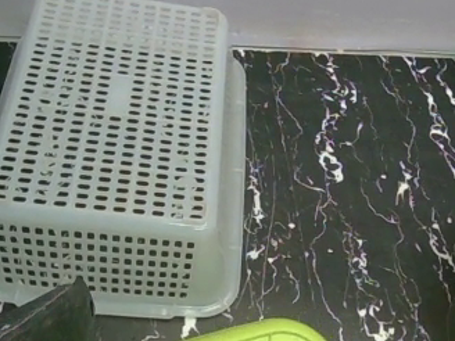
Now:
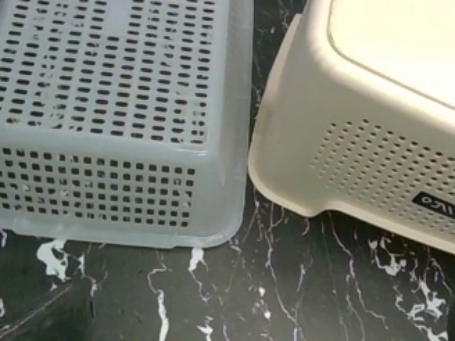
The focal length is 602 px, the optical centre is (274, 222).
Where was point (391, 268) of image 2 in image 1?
[380, 336]
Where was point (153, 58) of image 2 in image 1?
[153, 137]
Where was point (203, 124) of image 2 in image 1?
[201, 199]
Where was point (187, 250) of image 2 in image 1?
[181, 319]
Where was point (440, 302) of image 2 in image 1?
out of view
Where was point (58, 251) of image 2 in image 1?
hidden
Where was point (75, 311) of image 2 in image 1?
on the gripper
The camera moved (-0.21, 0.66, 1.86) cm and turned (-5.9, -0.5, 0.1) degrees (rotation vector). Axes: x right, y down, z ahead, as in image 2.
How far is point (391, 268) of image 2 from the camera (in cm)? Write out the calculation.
In image 1: (380, 336)
Lens distortion: small
With the camera's turn undone = (380, 336) rotated by (5.9, 0.5, -0.1) degrees = (384, 273)
Disparity in x = 384 - 391 = -7 px, too small to triangulate
Depth by eye ~ 58.7 cm
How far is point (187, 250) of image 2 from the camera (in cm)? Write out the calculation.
In image 1: (181, 319)
Lens distortion: small
With the camera's turn undone = (181, 319) rotated by (5.9, 0.5, -0.1) degrees = (187, 256)
Disparity in y = 256 - 250 = 6 px, too small to triangulate
Depth by eye ~ 55.4 cm
